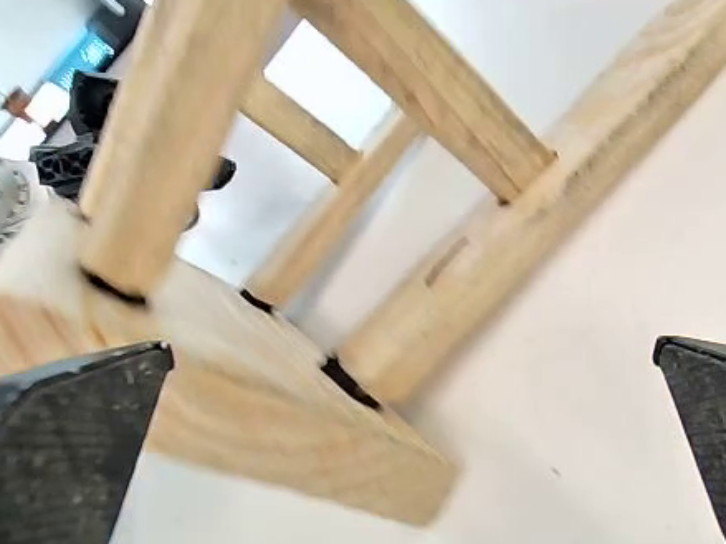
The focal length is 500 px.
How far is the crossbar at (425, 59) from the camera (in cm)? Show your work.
Real size: about 2.7 cm
Edges: (389, 94), (447, 39)
Size in pixels = sqrt((447 - 389)^2 + (94 - 39)^2) = 80 px
Distance from the camera = focal length * real size / size in pixels = 500 * 2.7 / 80 = 16.9 cm
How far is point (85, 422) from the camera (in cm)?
7.3
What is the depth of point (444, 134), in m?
0.188
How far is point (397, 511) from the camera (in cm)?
17.7
